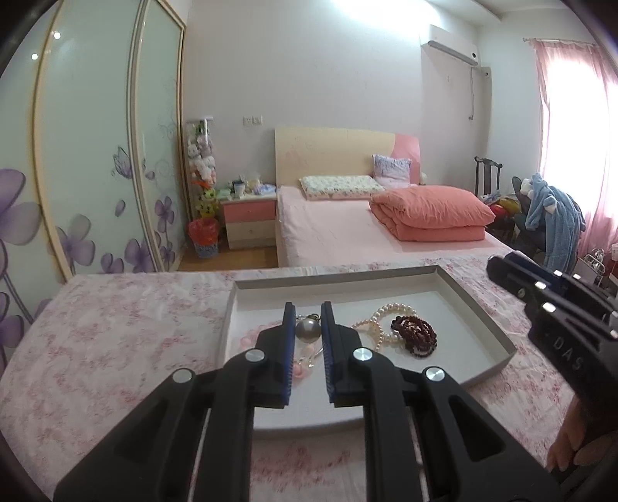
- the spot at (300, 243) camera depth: 119.3 centimeters
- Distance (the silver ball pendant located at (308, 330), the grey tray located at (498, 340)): 26.7 centimeters
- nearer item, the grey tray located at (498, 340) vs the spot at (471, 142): the grey tray located at (498, 340)
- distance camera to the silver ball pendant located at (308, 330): 11.9 centimeters
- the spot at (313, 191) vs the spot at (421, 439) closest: the spot at (421, 439)
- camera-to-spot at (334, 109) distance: 194.3 centimeters
